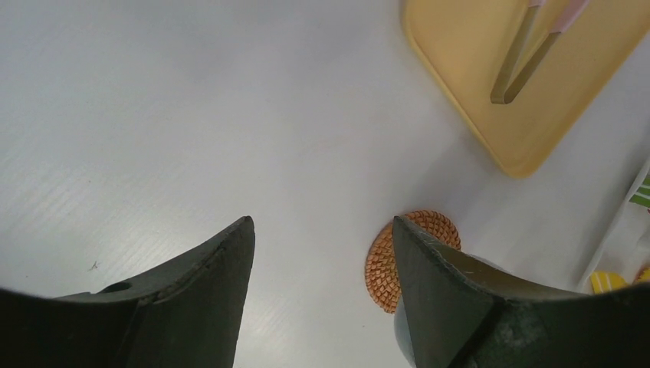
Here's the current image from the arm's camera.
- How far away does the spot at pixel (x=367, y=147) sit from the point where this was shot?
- 274 millimetres.
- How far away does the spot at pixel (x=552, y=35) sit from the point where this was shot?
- 301 millimetres.
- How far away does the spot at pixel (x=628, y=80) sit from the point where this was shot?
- 371 millimetres.
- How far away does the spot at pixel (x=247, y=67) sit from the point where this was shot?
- 226 millimetres.
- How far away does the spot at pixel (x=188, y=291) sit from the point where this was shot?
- 78 millimetres.
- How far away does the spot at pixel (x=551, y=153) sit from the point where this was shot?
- 355 millimetres.
